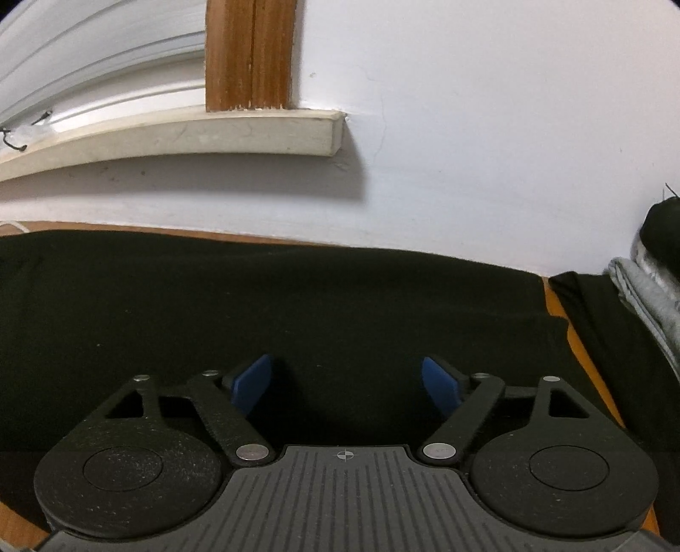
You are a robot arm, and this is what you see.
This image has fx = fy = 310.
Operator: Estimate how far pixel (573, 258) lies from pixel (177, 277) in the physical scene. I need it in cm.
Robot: Best guess: 34.5 cm.
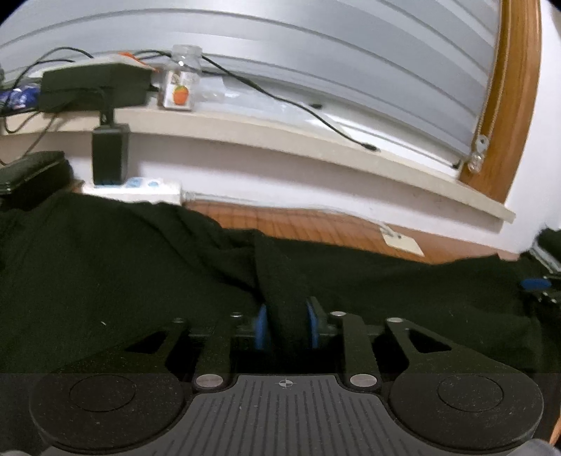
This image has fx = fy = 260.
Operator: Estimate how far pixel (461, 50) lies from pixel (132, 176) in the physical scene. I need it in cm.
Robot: Best guess: 66.3 cm.
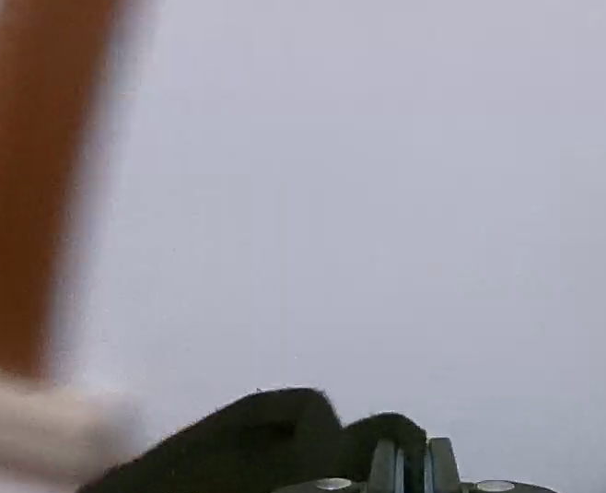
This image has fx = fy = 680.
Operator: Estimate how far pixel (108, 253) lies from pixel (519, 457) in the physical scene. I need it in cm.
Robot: Best guess: 25.7 cm.
